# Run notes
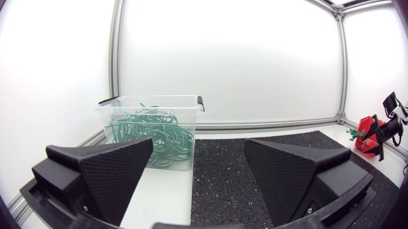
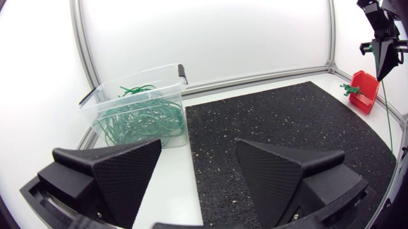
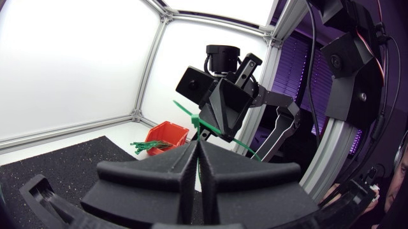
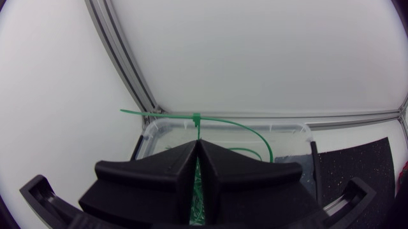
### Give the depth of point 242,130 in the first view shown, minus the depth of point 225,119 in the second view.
7.4 inches

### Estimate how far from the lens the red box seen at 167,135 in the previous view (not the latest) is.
30.9 inches

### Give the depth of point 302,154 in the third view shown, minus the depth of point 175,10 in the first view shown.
18.4 inches

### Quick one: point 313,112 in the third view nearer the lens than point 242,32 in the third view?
yes

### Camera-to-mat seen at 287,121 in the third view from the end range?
14.1 inches

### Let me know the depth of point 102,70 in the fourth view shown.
10.8 inches

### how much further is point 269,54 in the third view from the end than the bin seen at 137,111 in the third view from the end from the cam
12.1 inches

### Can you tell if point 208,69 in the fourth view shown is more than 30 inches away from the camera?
no

